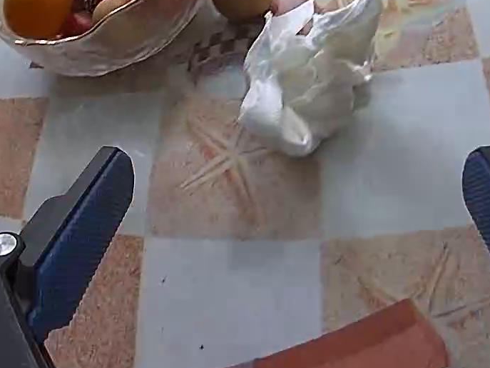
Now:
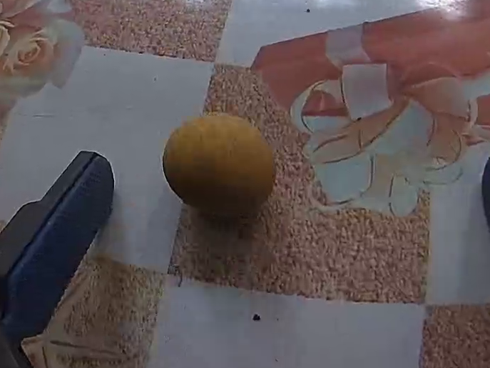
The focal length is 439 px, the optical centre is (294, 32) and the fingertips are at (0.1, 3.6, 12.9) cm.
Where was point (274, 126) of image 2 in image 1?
out of view
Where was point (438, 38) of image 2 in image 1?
out of view
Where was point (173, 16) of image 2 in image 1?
[93, 347]
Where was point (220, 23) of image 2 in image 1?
[130, 357]
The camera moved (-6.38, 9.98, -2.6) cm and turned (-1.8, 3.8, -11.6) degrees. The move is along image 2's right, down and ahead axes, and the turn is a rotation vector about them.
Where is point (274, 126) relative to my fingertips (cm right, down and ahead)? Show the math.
Same point in image 1: out of view, so can't triangulate
Depth: about 12.1 cm
Right of the camera = (x - centre x) * depth / focal length = (274 - 294) * 12.1 / 439 = -0.6 cm
Down from the camera = (y - centre y) * depth / focal length = (126 - 32) * 12.1 / 439 = 2.6 cm
Offset = (right, down, depth) - fingertips = (-0.6, 2.6, 12.1) - (0.1, 3.6, 12.9) = (-0.7, -1.0, -0.8) cm
Between the fingers? maybe
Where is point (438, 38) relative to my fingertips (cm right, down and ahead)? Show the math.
Same point in image 1: out of view, so can't triangulate
Depth: about 13.7 cm
Right of the camera: about 4.7 cm
Down from the camera: about 0.2 cm
Offset = (right, down, depth) - fingertips = (4.7, 0.2, 13.7) - (0.1, 3.6, 12.9) = (4.6, -3.4, 0.8) cm
Between the fingers? no
